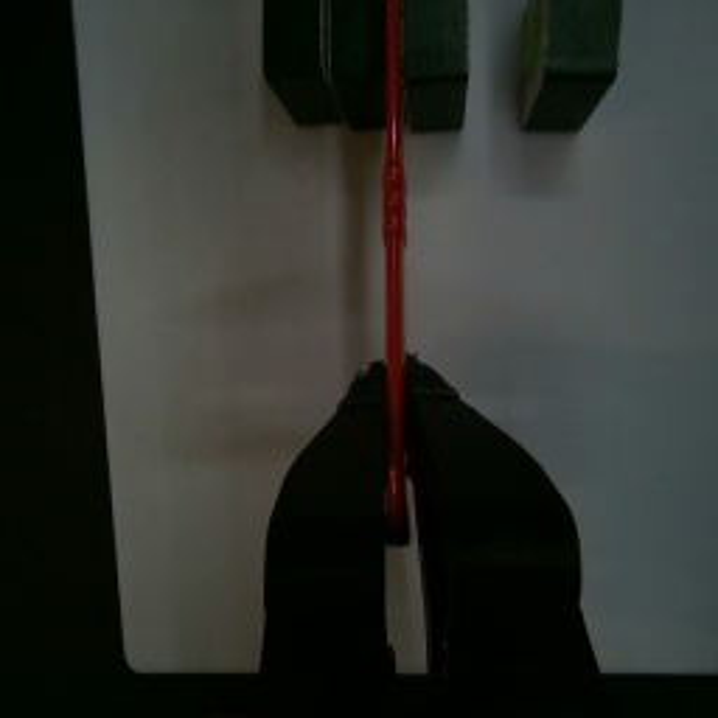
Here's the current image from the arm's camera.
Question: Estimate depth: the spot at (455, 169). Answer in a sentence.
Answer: From where the picture was taken, the spot at (455, 169) is about 7.2 in away.

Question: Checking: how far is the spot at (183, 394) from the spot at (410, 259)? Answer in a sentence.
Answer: The real-world distance between the spot at (183, 394) and the spot at (410, 259) is approximately 4.4 in.

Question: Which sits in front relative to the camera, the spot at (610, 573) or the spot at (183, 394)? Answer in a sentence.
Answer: Looking at the spot at (610, 573) and the spot at (183, 394), the camera sits closer to the spot at (610, 573).

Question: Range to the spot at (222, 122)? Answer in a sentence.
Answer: The spot at (222, 122) appears at a camera distance of 7.7 in.

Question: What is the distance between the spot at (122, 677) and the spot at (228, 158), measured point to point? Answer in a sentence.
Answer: Measured in 3D, the distance from the spot at (122, 677) to the spot at (228, 158) is 7.5 in.

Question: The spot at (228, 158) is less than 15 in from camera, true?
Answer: yep

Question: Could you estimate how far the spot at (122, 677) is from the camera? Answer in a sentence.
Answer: The depth of the spot at (122, 677) is 8.3 in.

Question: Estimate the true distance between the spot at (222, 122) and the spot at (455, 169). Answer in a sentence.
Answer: The estimated distance from the spot at (455, 169) to the spot at (222, 122) is 4.1 in.

